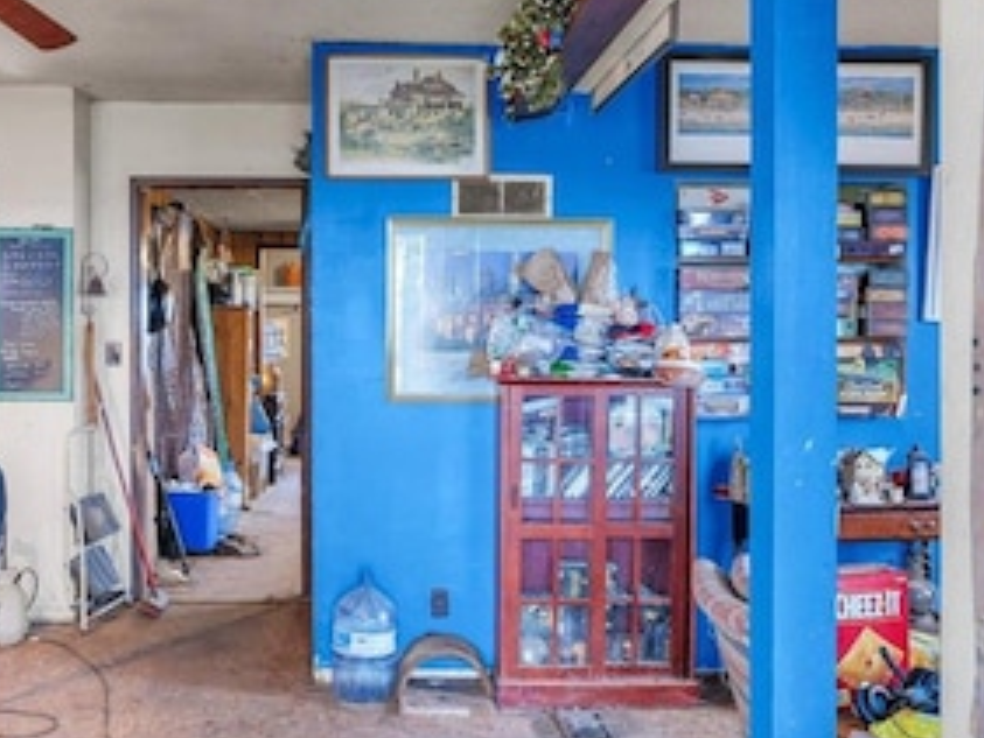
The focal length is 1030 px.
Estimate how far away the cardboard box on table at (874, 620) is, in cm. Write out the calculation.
Edge pixels: (870, 564), (875, 685)
Physical size: about 32.6 cm
Size in the image = sqrt((875 - 870)^2 + (685 - 564)^2) = 121 px
Depth = focal length * physical size / size in the image = 1030 * 32.6 / 121 = 277.5 cm
